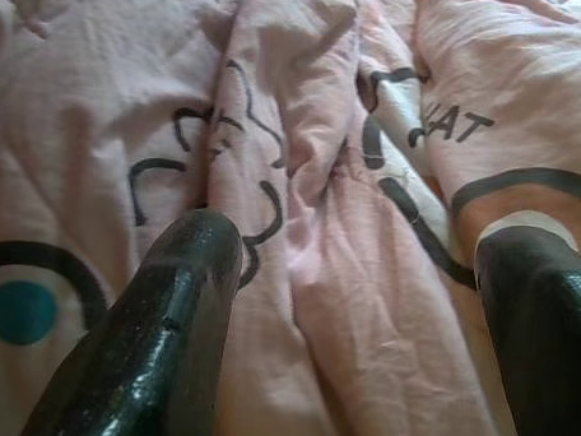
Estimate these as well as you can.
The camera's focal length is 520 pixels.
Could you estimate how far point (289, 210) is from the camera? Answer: 24.9 cm
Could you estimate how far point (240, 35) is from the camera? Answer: 27.1 cm
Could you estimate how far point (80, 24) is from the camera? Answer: 23.8 cm
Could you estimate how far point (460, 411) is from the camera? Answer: 20.3 cm
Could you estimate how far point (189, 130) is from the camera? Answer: 25.4 cm
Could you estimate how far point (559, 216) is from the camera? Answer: 22.1 cm
